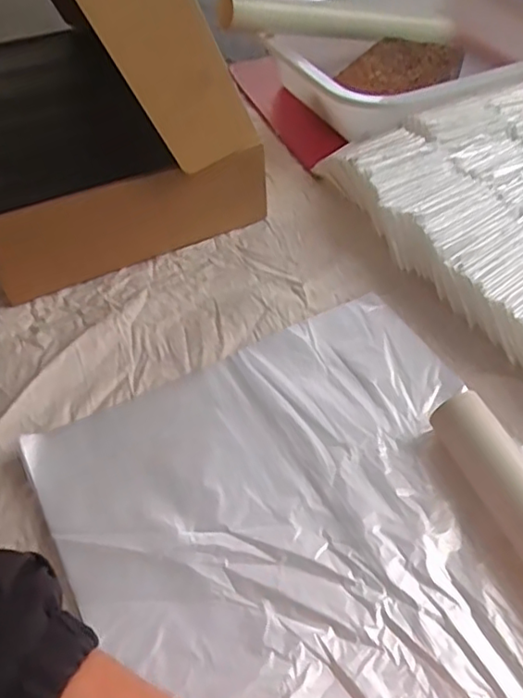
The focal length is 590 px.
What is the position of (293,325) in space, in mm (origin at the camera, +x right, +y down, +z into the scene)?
(27, -19, 493)

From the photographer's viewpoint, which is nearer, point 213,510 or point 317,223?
point 213,510

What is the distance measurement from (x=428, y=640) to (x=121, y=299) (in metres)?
0.36

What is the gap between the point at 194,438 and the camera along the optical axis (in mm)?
430

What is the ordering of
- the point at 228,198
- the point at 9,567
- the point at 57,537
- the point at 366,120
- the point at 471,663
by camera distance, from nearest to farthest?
the point at 9,567 → the point at 471,663 → the point at 57,537 → the point at 228,198 → the point at 366,120

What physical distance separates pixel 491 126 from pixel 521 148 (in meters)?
0.04

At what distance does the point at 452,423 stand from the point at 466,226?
194 mm

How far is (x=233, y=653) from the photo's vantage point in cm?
34.0

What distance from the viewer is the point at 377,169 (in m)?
0.56

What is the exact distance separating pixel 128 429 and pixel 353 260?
0.845ft

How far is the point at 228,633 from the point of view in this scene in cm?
34.7

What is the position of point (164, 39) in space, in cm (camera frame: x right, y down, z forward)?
(-9.0, -28.9, 56.3)

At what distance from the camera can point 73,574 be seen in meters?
0.37

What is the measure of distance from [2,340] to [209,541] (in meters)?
0.26

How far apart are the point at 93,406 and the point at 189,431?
0.272ft

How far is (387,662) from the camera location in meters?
0.33

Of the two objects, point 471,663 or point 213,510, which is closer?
point 471,663

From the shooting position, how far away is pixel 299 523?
15.26 inches

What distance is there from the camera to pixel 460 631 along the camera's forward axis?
341 mm

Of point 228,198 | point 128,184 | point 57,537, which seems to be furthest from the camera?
point 228,198

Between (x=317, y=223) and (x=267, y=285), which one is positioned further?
(x=317, y=223)

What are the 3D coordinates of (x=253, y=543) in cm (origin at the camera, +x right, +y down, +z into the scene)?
(-0.5, 12.4, 38.0)

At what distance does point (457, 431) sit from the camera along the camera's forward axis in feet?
1.31
